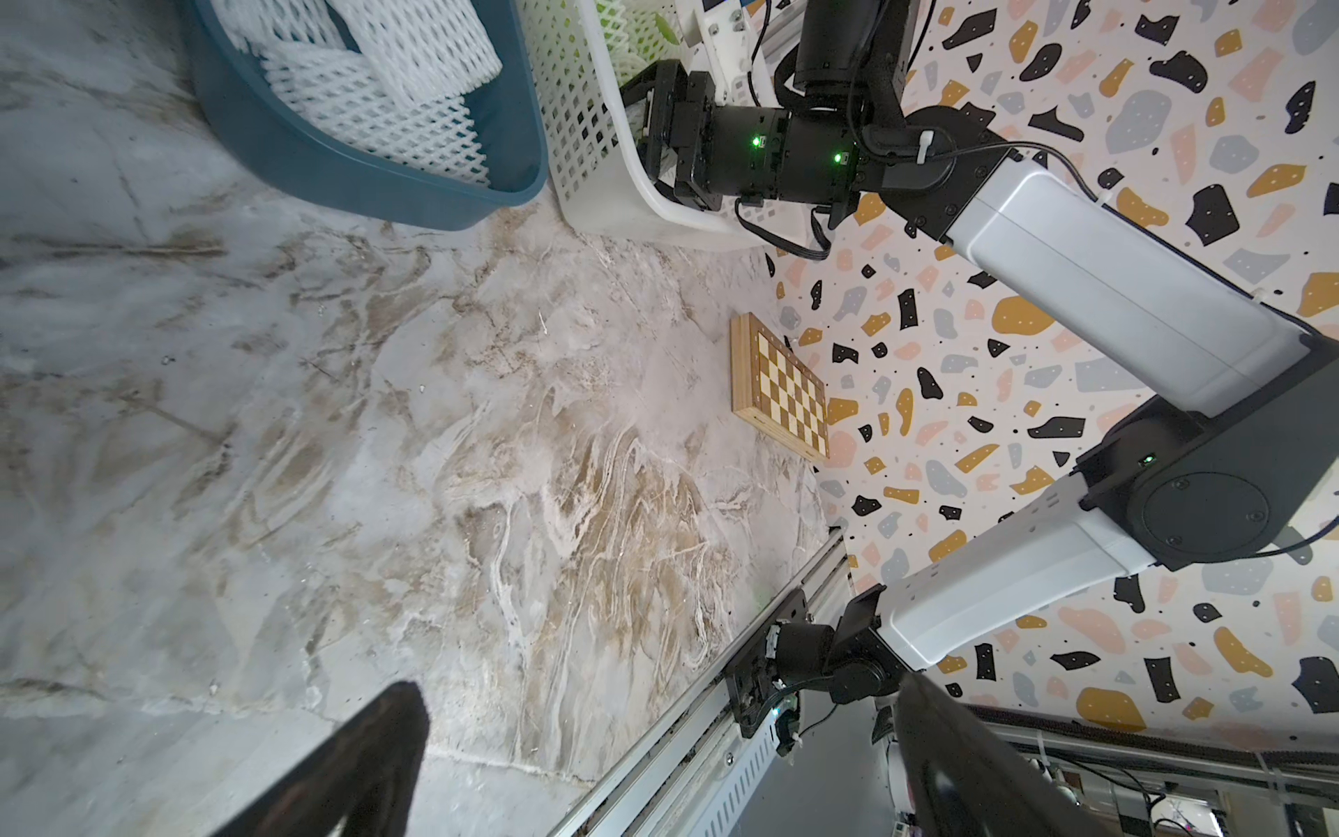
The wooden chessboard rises 1.2 inches from the table.
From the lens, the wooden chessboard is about 23.4 inches away.
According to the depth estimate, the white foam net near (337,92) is 9.3 inches from the camera.
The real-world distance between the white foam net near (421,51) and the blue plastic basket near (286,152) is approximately 3.9 inches.
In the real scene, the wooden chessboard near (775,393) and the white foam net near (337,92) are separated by 19.1 inches, point to point.
